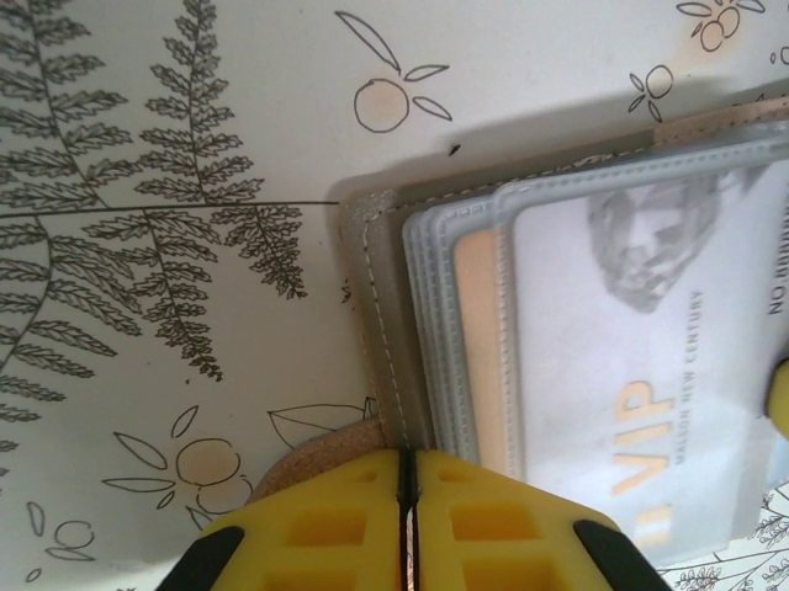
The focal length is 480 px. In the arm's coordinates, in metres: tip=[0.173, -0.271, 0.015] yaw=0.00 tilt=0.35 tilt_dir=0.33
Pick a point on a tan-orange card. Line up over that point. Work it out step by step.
Tan-orange card: at (475, 333)
Where the gripper would land: (402, 461)
Gap right in the picture ≈ 0.009 m
Gap up in the picture ≈ 0.032 m
Picture right, in the arm's axes = (cos(yaw), sin(yaw)) = (cos(0.00), sin(0.00)) = (1.000, 0.000)
Picture up, in the arm's axes = (-sin(yaw), cos(yaw)) = (0.000, 1.000)
Move = gap right × picture right + gap up × picture up = 0.009 × (1.000, 0.000) + 0.032 × (0.000, 1.000) = (0.009, 0.032) m
Goal = tip + move = (0.173, -0.271) + (0.009, 0.032) = (0.182, -0.239) m
Distance to move = √(0.009² + 0.032²) = 0.033 m
Already lined up (within 0.02 m)? 0.033 ≥ 0.02, so no
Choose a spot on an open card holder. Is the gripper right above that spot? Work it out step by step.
Open card holder: at (374, 296)
Where the gripper would land: (402, 461)
Gap right in the picture ≈ -0.006 m
Gap up in the picture ≈ 0.037 m
Picture right, in the arm's axes = (cos(yaw), sin(yaw)) = (cos(0.00), sin(0.00)) = (1.000, 0.000)
Picture up, in the arm's axes = (-sin(yaw), cos(yaw)) = (0.000, 1.000)
Move = gap right × picture right + gap up × picture up = -0.006 × (1.000, 0.000) + 0.037 × (0.000, 1.000) = (-0.006, 0.037) m
Goal = tip + move = (0.173, -0.271) + (-0.006, 0.037) = (0.167, -0.234) m
Distance to move = √((-0.006)² + 0.037²) = 0.037 m
Lined up (within 0.02 m)? 0.037 ≥ 0.02, so no
